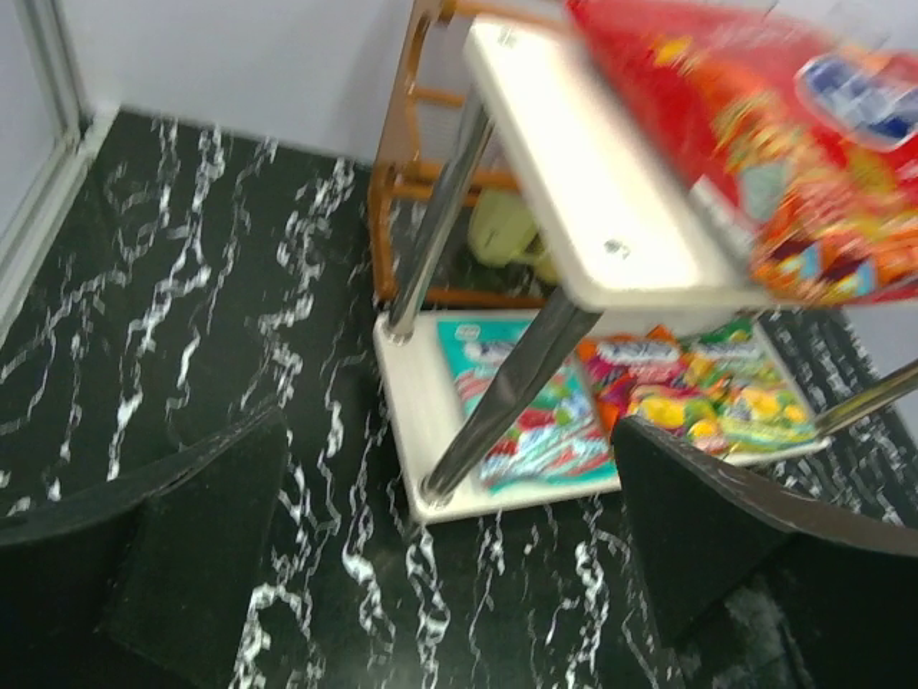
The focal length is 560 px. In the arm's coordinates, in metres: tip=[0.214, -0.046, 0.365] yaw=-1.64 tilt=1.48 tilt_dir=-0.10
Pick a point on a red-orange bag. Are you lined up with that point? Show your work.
Red-orange bag: pixel (785, 125)
Spot straight below the gripper: (317, 630)
Error right in the picture: about 0.133 m
Error up in the picture: about 0.144 m
Picture right, in the arm's axes = (cos(yaw), sin(yaw)) = (cos(-1.64), sin(-1.64)) = (-0.069, -0.998)
Picture up, in the arm's axes = (-sin(yaw), cos(yaw)) = (0.998, -0.069)
Move = error right * picture right + error up * picture up = 0.133 * (-0.069, -0.998) + 0.144 * (0.998, -0.069) = (0.135, -0.143) m
New position = tip + move = (0.214, -0.046) + (0.135, -0.143) = (0.349, -0.189) m
Distance to move = sqrt(0.135^2 + (-0.143)^2) = 0.197 m
Lined up (within 0.02 m)? 0.197 >= 0.02, so no
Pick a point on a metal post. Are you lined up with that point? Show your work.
Metal post: pixel (451, 187)
Spot straight below the gripper: (317, 630)
Error right in the picture: about 0.029 m
Error up in the picture: about 0.242 m
Picture right, in the arm's axes = (cos(yaw), sin(yaw)) = (cos(-1.64), sin(-1.64)) = (-0.069, -0.998)
Picture up, in the arm's axes = (-sin(yaw), cos(yaw)) = (0.998, -0.069)
Move = error right * picture right + error up * picture up = 0.029 * (-0.069, -0.998) + 0.242 * (0.998, -0.069) = (0.240, -0.046) m
New position = tip + move = (0.214, -0.046) + (0.240, -0.046) = (0.454, -0.092) m
Distance to move = sqrt(0.240^2 + (-0.046)^2) = 0.244 m
Lined up (within 0.02 m)? 0.244 >= 0.02, so no
